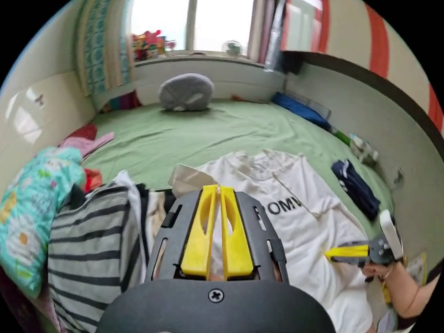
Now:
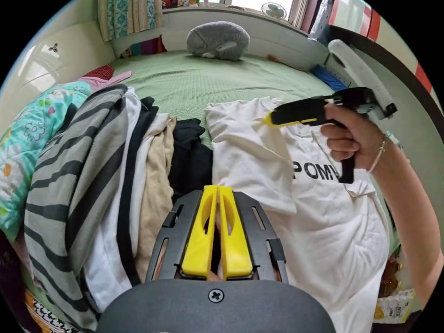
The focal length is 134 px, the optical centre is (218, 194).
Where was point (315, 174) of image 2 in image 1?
[277, 210]
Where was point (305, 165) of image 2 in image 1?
[268, 205]
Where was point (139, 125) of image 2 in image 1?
[142, 212]
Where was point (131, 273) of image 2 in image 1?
hidden
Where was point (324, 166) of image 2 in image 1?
[286, 199]
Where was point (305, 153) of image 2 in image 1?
[268, 194]
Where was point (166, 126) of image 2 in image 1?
[159, 203]
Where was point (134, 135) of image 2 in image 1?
[141, 221]
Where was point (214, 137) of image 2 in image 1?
hidden
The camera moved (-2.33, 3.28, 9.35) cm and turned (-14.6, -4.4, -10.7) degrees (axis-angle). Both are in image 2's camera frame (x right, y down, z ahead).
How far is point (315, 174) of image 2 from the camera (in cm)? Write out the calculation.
In image 1: (277, 210)
Lens distortion: too large to triangulate
Depth ≈ 24.7 cm
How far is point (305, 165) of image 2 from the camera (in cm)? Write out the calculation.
In image 1: (268, 205)
Lens distortion: too large to triangulate
Depth ≈ 25.2 cm
